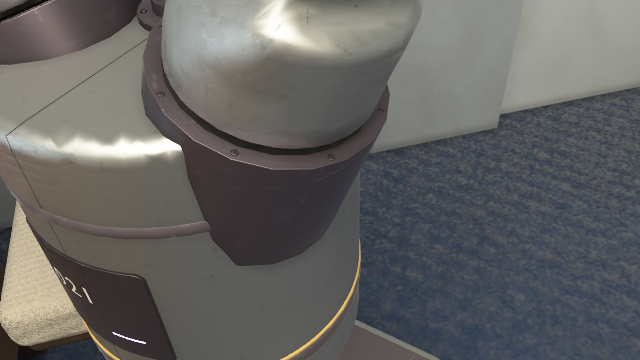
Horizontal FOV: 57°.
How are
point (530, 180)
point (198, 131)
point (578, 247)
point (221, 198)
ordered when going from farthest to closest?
point (530, 180) → point (578, 247) → point (221, 198) → point (198, 131)

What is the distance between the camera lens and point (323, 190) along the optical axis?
0.44 metres

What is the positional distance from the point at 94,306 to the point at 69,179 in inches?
7.13

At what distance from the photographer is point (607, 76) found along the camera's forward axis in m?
2.28

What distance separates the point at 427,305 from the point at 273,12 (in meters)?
1.44

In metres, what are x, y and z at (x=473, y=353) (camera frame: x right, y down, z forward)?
(0.400, 0.452, 1.544)

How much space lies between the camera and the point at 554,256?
1764 mm

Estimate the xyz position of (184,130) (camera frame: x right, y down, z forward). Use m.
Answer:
(-0.090, -0.033, 0.394)

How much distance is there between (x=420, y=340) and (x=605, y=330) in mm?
493

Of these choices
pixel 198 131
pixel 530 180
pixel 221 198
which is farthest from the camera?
pixel 530 180

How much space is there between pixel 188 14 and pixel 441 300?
1.44 m

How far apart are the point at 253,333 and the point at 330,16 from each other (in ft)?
1.15

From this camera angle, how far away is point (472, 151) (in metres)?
2.12

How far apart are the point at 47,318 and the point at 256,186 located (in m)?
0.82

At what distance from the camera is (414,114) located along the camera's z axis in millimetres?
2065

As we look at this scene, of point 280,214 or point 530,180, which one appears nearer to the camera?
point 280,214

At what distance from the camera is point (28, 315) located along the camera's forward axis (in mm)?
1050

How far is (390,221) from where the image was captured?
1.89 m

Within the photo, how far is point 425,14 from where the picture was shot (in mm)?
1806

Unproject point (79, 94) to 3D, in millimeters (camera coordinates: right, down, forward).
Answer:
(-185, -66, 456)

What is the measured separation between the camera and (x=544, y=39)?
6.832 feet

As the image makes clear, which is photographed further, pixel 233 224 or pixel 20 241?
pixel 20 241

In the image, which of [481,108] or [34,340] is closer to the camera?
[34,340]
